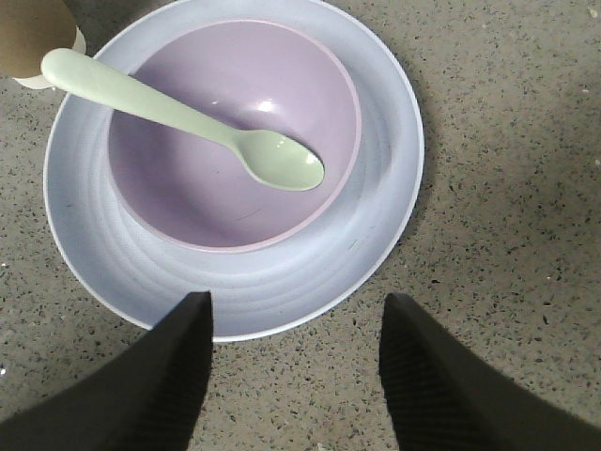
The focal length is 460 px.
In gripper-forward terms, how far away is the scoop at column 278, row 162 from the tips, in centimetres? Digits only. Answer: 16.2
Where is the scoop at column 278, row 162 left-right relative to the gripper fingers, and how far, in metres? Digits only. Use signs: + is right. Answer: -0.012
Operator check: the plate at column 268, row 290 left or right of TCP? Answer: left
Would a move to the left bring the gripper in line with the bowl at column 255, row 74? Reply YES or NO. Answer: YES
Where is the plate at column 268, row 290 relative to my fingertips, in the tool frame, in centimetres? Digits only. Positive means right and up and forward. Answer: -1.7, -5.7, 11.3
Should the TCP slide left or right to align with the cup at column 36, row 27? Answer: left
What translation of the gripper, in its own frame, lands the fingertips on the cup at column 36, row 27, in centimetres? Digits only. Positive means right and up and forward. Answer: -16.2, 7.4, 20.9
